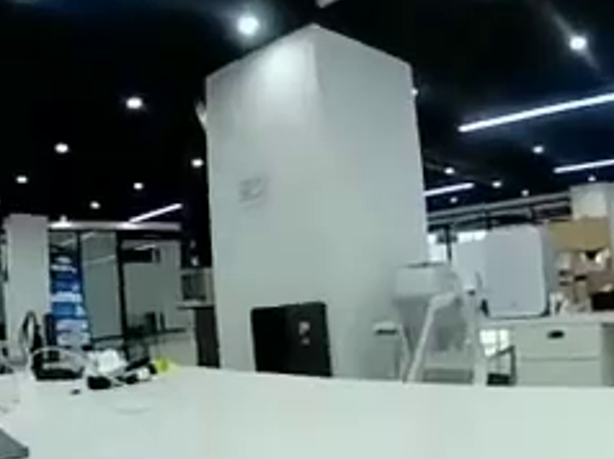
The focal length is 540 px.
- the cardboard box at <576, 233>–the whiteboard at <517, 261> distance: 81 cm
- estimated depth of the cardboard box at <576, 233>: 285 cm
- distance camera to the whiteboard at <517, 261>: 230 cm
